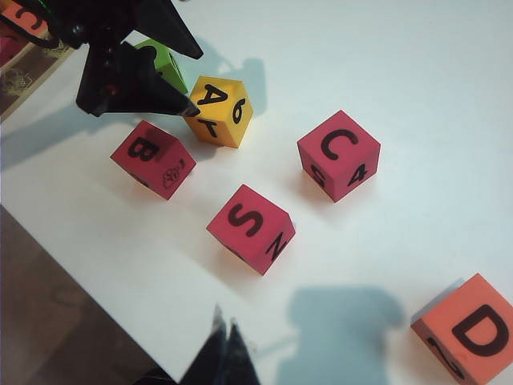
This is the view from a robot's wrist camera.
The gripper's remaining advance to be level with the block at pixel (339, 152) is 22 cm.
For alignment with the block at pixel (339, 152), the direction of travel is right.
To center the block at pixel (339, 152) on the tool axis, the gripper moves 7 cm right and 5 cm down.
